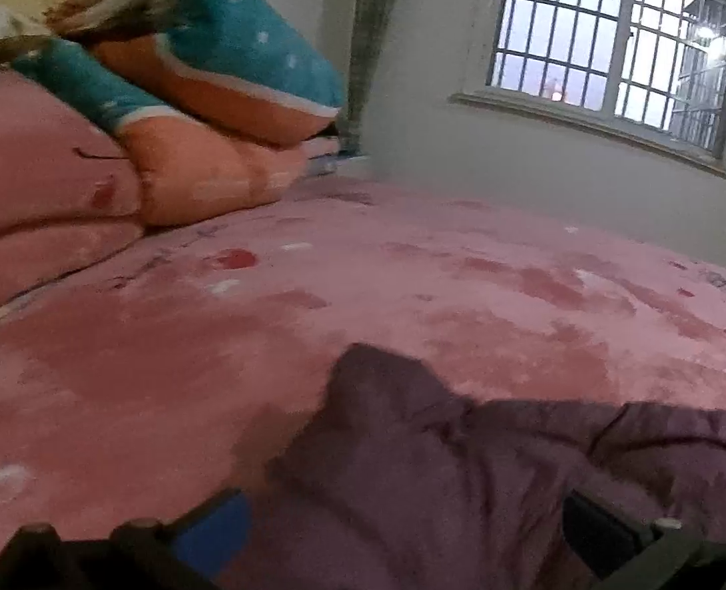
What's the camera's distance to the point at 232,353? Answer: 46.9 centimeters
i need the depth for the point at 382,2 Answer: 223.7 centimeters
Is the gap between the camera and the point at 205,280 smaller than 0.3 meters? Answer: No
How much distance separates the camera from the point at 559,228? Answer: 127.7 centimeters
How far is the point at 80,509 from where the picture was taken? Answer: 25.9 centimeters
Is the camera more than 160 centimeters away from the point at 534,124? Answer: Yes
